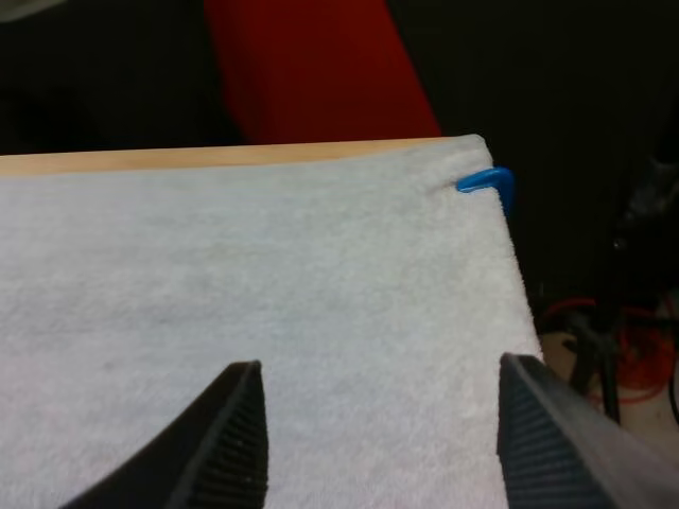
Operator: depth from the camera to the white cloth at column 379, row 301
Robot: The white cloth at column 379, row 301 sits about 0.517 m away.
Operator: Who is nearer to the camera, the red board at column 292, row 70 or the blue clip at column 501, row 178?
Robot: The closer one is the blue clip.
